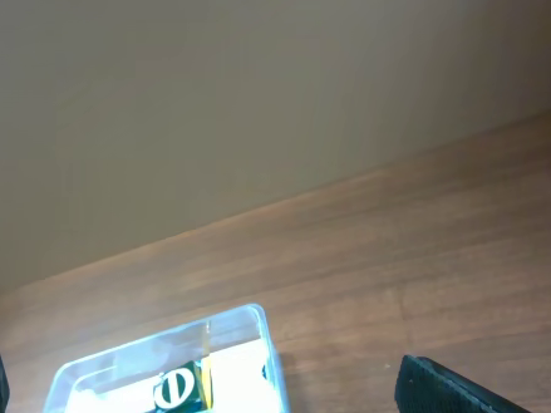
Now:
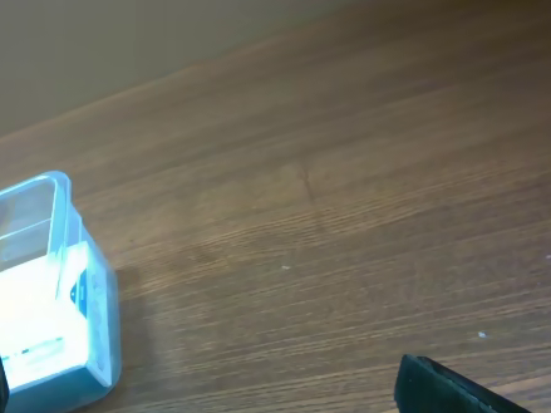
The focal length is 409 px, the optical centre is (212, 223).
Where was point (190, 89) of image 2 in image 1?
[314, 213]
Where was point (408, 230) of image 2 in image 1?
[466, 350]
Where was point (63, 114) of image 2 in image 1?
[220, 222]
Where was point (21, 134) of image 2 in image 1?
[191, 236]
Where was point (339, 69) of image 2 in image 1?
[427, 211]
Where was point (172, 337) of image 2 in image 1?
[319, 402]
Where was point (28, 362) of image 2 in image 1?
[250, 411]
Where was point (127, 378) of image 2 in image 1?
out of view
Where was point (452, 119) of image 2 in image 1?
[505, 268]
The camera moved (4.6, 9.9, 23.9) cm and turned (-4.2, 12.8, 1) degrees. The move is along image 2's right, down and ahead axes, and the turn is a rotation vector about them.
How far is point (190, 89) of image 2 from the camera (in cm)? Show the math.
In image 1: (314, 213)
Lens distortion: small
Corrected for the turn = (314, 213) rotated by (4.2, -12.8, -1) degrees = (220, 183)
Shift in y = 183 - 89 = 94 px
Pixels from centre = 183 - 223 = -40 px
Depth = (focal length · move down - pixels from centre · move ahead) / shift = (409 · 9.9 - (-40) · 23.9) / 94 = (4049.1 - (-956)) / 94 = 5005.1 / 94 = 53.2 cm
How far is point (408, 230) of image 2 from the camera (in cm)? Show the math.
In image 1: (466, 350)
Lens distortion: small
Corrected for the turn = (466, 350) rotated by (4.2, -12.8, -1) degrees = (352, 304)
Shift in y = 304 - 230 = 74 px
Pixels from centre = 304 - 223 = 81 px
Depth = (focal length · move down - pixels from centre · move ahead) / shift = (409 · 9.9 - 81 · 23.9) / 74 = (4049.1 - 1935.9) / 74 = 2113.2 / 74 = 28.6 cm
